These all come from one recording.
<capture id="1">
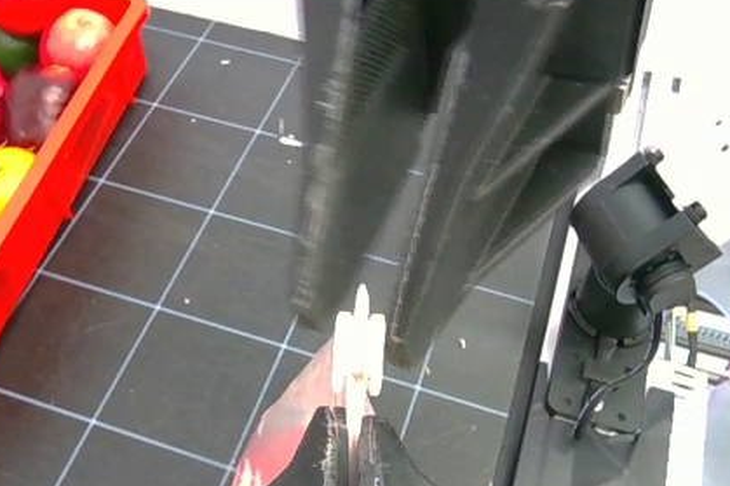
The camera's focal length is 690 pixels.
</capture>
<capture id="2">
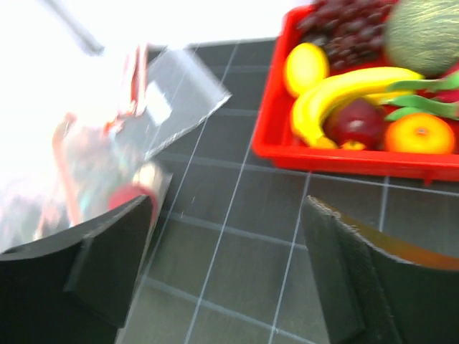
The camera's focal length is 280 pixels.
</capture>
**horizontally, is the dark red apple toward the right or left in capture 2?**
right

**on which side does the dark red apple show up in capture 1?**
left

